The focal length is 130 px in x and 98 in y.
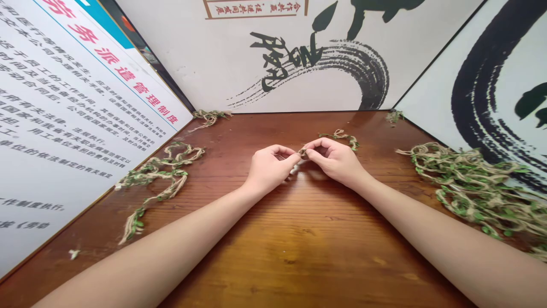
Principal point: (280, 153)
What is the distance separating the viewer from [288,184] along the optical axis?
271mm

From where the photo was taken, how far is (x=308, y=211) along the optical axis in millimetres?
230

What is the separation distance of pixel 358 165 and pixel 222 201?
0.730 ft

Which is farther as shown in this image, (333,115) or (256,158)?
(333,115)

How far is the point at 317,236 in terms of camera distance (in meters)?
0.202

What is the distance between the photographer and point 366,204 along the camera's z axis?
0.776 ft

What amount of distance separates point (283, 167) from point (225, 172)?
0.147 m

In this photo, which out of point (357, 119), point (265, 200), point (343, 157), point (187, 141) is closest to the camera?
point (343, 157)

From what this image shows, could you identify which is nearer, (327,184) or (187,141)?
(327,184)

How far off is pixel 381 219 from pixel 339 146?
172 mm

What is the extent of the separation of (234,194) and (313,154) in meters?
0.155

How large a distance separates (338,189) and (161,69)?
2.040 feet

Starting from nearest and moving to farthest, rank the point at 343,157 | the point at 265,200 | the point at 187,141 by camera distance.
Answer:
the point at 343,157, the point at 265,200, the point at 187,141

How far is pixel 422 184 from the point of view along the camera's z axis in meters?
0.268

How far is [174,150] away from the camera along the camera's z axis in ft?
1.177

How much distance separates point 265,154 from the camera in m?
0.240

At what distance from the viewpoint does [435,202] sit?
242mm

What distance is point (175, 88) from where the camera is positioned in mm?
409

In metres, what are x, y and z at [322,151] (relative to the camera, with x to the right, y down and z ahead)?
(0.089, -0.006, 0.285)

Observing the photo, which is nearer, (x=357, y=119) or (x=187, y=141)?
(x=187, y=141)

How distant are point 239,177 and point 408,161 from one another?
382 mm

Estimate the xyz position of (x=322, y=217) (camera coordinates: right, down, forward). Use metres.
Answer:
(0.069, 0.140, 0.221)

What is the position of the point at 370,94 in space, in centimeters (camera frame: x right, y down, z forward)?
(28.5, -25.1, 42.9)
